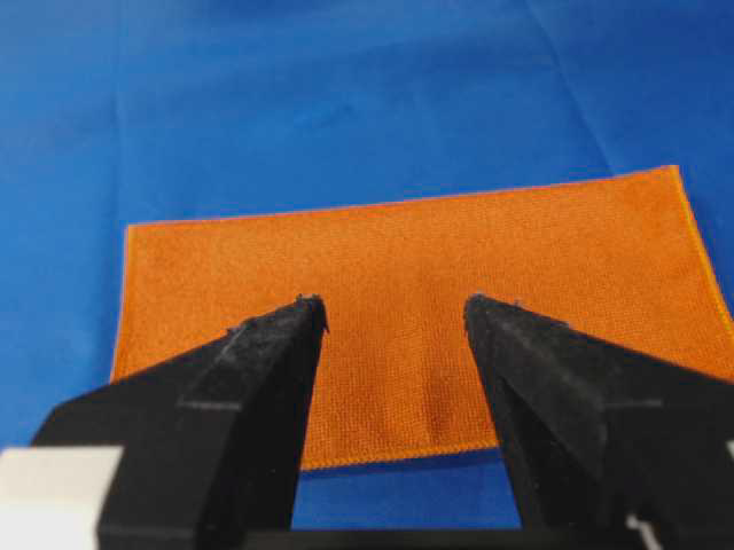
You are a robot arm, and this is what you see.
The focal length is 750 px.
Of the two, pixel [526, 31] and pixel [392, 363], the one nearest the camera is pixel [392, 363].
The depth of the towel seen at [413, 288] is 364 millimetres.
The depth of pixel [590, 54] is 473 millimetres.
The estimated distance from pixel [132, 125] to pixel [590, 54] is 294 millimetres.
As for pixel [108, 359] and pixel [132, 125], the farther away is pixel [132, 125].
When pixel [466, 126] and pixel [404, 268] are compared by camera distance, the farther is pixel [466, 126].
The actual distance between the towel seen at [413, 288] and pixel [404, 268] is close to 12 millimetres.
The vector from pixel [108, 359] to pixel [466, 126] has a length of 242 millimetres.
